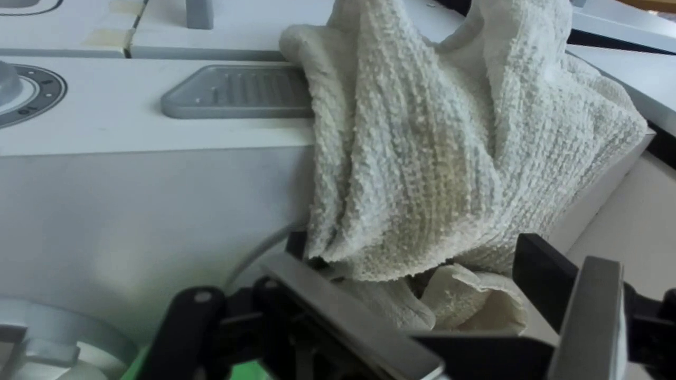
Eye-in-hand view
(1) Checking: how far is the spot at pixel 61,83 from my camera right now? Answer in a sentence.
Solution: The depth is 158 millimetres.
(2) Distance of the white towel at pixel 417,153 from the lens? Tell me briefly.
Solution: Roughly 142 millimetres.
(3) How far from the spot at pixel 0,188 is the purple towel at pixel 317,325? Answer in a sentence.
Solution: I can't find the purple towel in this picture.
(4) Judging from the image, how far is the spot at pixel 533,138 from the spot at pixel 480,338? Tell me briefly.
Solution: Approximately 98 millimetres.
